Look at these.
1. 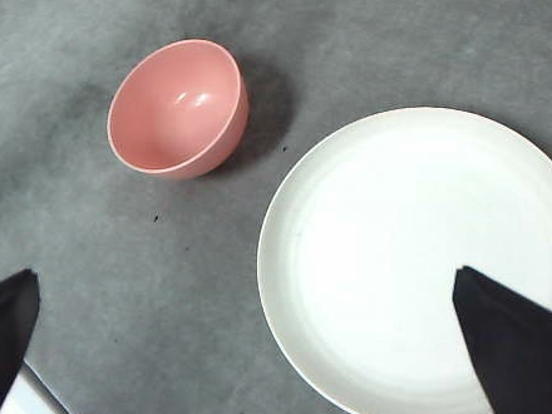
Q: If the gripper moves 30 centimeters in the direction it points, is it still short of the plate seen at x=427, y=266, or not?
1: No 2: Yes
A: 1
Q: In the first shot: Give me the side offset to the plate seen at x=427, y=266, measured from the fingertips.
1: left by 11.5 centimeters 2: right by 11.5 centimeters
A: 2
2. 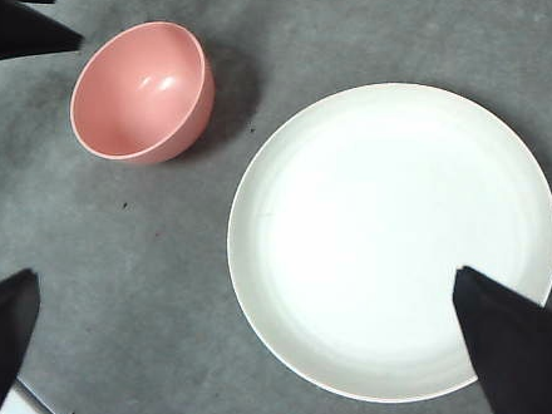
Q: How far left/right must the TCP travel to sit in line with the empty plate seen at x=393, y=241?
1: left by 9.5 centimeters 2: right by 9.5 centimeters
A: 2
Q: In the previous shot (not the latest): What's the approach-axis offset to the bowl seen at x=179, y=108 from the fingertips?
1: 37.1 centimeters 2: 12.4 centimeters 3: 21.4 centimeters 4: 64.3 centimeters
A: 1
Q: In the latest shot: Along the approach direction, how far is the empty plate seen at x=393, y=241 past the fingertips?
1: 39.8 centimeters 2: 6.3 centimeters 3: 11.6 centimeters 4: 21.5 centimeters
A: 4
